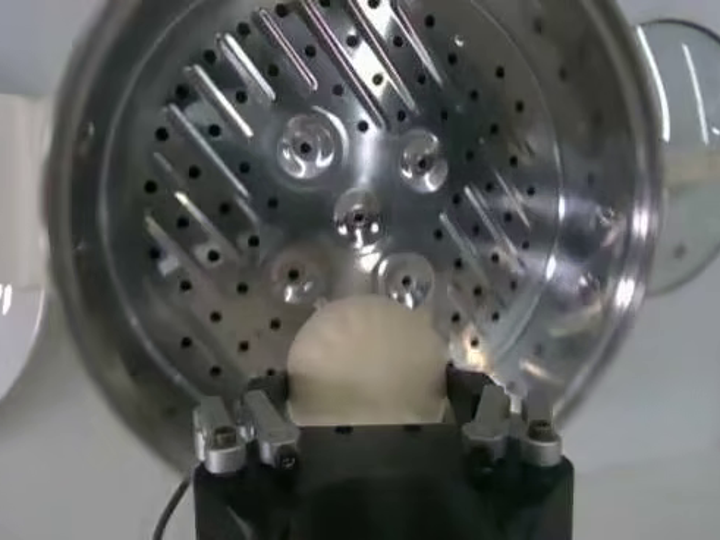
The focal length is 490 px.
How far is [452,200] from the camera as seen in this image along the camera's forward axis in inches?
11.78

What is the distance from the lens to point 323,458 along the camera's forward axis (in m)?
0.145

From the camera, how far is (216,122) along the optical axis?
0.254 meters

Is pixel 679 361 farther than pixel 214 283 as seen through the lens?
Yes

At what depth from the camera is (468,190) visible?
0.301 meters

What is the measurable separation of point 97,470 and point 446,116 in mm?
412

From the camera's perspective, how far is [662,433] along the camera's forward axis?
0.600 meters

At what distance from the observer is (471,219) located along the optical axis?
306mm

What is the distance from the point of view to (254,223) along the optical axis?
0.270 meters

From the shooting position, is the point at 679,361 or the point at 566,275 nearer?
the point at 566,275

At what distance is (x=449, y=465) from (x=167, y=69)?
0.222 meters

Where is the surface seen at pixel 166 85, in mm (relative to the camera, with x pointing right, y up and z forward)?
(-97, 92, 244)

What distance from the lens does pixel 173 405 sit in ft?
0.819

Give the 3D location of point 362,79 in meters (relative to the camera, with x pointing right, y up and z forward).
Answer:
(0.001, 0.105, 0.269)

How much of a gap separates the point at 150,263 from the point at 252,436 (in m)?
0.142

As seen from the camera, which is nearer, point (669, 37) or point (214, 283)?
point (214, 283)

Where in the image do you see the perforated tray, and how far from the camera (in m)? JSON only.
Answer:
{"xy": [354, 220], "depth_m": 0.284}

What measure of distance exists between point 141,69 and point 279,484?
204 millimetres
